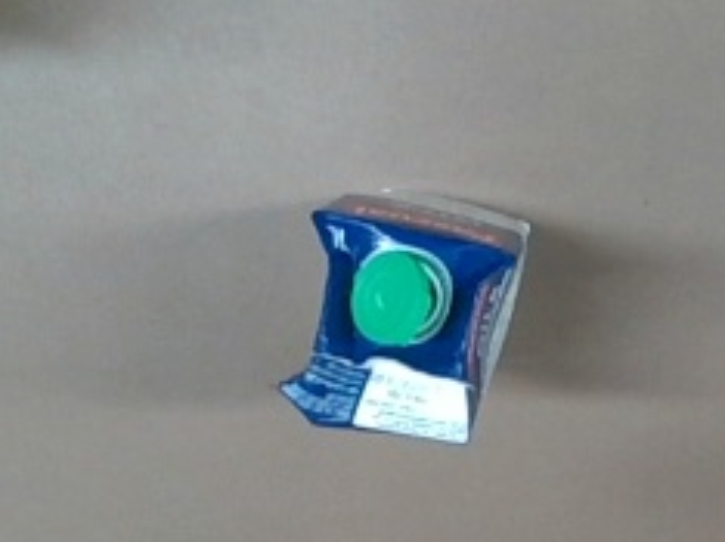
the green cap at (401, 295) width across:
3 cm.
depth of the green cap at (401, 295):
39 cm.
